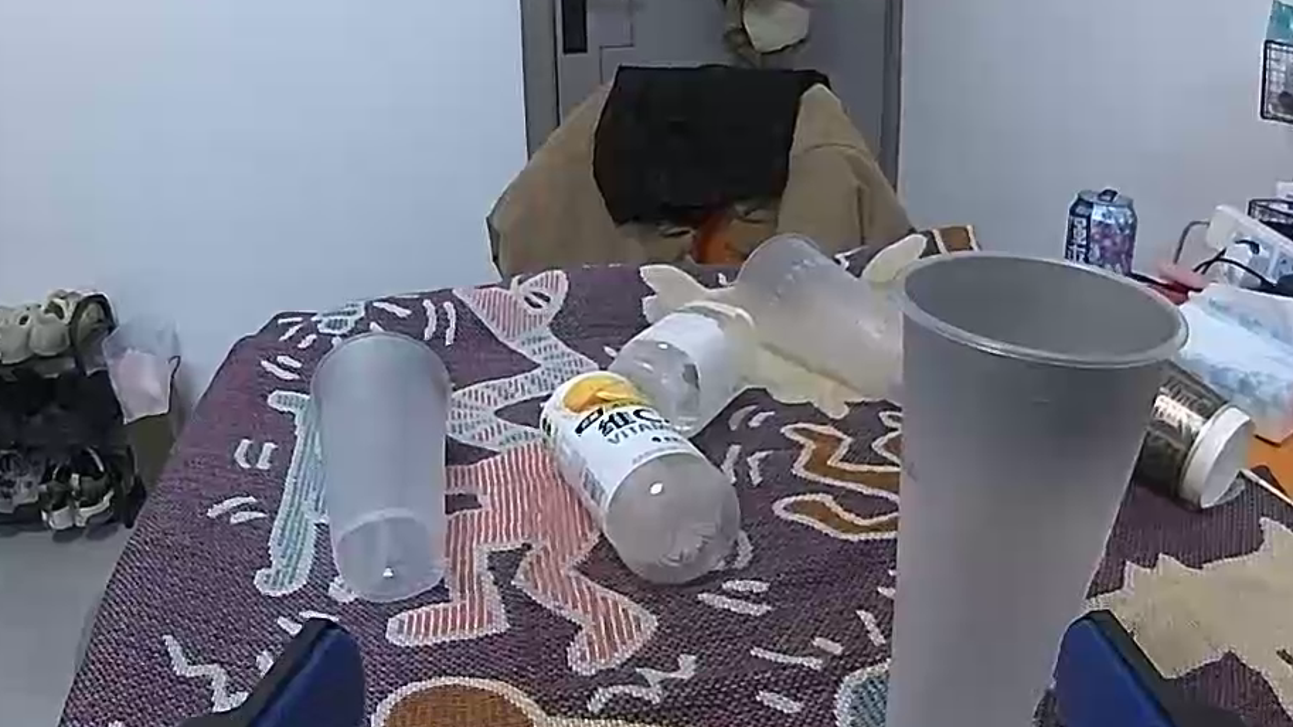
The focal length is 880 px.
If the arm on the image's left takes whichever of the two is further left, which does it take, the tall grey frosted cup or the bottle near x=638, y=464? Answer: the bottle
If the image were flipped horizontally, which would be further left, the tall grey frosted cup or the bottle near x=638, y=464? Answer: the tall grey frosted cup
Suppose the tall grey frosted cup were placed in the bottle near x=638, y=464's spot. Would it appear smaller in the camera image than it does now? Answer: yes
